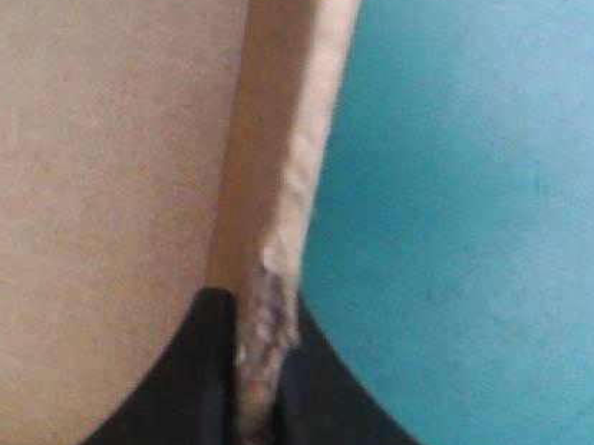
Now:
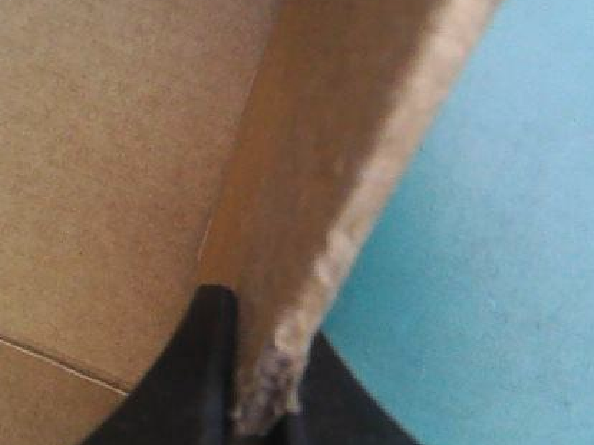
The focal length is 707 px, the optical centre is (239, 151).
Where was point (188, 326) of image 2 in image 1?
on the gripper
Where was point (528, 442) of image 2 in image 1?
hidden
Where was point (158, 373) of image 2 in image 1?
on the gripper
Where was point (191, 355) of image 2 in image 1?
on the gripper
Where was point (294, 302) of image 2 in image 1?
moved
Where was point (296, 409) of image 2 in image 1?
on the gripper
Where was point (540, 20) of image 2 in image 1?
out of view
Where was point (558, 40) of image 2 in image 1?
out of view
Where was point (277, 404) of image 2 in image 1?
on the gripper
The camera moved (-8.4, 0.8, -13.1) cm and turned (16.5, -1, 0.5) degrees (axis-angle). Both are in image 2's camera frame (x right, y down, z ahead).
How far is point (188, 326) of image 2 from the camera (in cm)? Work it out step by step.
In image 1: it moves with the camera, so can't triangulate
Depth by eye: about 10.2 cm
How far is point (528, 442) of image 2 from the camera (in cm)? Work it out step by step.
In image 1: hidden, so can't triangulate
Depth by eye: about 29.2 cm
